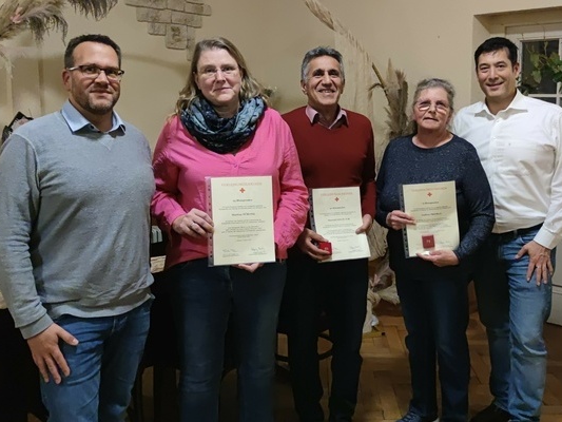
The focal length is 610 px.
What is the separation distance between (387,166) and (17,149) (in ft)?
4.19

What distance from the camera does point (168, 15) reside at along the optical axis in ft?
13.6

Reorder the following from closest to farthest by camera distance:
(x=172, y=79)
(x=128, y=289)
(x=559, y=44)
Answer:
(x=128, y=289), (x=559, y=44), (x=172, y=79)

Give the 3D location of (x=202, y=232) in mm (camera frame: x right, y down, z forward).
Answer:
(-220, 61, 1718)

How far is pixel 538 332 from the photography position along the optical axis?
211cm

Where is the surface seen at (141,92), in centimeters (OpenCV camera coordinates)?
(-92, -79, 405)

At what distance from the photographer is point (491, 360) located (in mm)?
2384

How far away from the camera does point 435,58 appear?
379 centimetres

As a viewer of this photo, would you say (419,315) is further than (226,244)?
Yes

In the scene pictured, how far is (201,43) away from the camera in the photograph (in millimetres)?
1809

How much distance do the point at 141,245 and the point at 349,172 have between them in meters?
0.84

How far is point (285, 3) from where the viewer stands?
15.1ft

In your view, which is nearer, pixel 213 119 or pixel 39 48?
pixel 213 119

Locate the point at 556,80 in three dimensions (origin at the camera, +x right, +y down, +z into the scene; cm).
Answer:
(124, -58, 273)

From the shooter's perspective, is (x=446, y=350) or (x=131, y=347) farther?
(x=446, y=350)

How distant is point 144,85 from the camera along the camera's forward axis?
4.06m

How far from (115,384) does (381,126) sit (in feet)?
9.53

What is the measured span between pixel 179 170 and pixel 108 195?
36 centimetres

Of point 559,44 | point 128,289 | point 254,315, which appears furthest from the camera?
point 559,44

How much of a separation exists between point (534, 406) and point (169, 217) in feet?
4.76

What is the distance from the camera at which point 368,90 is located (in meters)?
3.72

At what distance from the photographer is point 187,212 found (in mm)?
1791

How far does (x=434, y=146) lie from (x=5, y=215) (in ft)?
4.50
